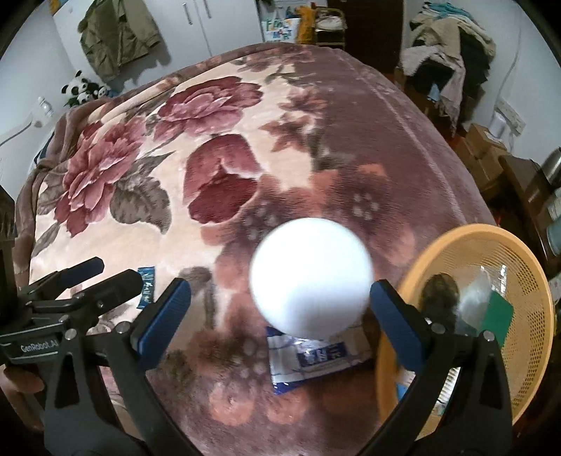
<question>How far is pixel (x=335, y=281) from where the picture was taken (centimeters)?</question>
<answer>15.5 centimeters</answer>
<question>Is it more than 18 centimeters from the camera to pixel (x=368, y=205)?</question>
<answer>yep</answer>
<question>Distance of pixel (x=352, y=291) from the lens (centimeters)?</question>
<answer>15.2 centimeters</answer>
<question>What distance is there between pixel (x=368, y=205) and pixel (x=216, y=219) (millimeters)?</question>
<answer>252 millimeters</answer>
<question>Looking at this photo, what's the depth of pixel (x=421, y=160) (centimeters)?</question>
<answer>34.4 centimeters</answer>
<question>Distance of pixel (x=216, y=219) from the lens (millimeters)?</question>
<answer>357 millimeters</answer>
